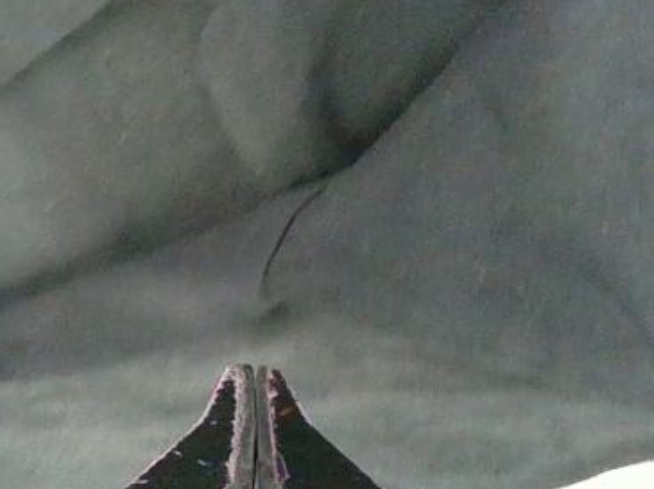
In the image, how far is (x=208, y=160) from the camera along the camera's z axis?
5.92 inches

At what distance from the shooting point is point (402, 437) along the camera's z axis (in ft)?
0.566

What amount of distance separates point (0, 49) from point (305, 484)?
0.360 ft

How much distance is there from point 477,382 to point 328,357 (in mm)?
35

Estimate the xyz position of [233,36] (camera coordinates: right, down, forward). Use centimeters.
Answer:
(-1.8, -4.0, 13.8)

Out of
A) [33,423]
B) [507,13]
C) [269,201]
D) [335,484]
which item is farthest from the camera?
[33,423]

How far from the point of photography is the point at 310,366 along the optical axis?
167mm

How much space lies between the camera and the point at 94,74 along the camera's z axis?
0.142 metres

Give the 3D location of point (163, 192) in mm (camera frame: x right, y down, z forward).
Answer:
(-36, -11, 154)

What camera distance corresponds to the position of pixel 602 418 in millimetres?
163

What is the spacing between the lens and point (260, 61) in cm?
14.0

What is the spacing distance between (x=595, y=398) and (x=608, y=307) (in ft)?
0.072

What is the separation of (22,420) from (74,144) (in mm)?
84

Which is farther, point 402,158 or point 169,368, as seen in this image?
point 169,368

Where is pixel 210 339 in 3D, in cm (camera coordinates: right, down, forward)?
(-2.8, 2.3, 16.7)

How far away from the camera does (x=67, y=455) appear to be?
0.191 metres

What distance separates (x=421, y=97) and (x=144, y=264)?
2.87 inches

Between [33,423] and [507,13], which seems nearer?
[507,13]

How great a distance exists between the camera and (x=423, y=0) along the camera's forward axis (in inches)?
5.27

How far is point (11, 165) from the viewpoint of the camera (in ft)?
0.503

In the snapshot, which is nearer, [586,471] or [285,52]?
[285,52]

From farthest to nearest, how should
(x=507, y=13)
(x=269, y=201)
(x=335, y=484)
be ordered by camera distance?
(x=269, y=201), (x=507, y=13), (x=335, y=484)

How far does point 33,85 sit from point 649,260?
5.26 inches
